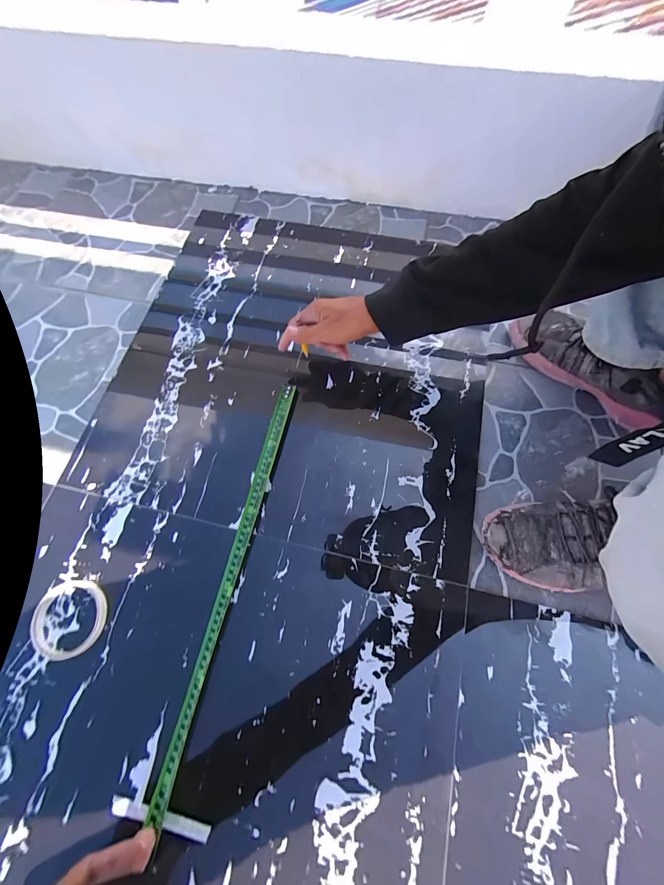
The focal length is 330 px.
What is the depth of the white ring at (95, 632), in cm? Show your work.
Endpoints: (67, 581), (67, 660)
Actual size ≈ 10.0 cm
Size in the image = 660 − 581 = 79 px
Distance from the camera = focal length × actual size ÷ size in the image = 330 × 10.0 ÷ 79 = 41.8 cm
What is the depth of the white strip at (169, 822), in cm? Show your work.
Endpoints: (111, 804), (209, 835)
Actual size ≈ 10.9 cm
Size in the image = √((209 − 111)² + (835 − 804)²) = 103 px
Distance from the camera = focal length × actual size ÷ size in the image = 330 × 10.9 ÷ 103 = 34.9 cm
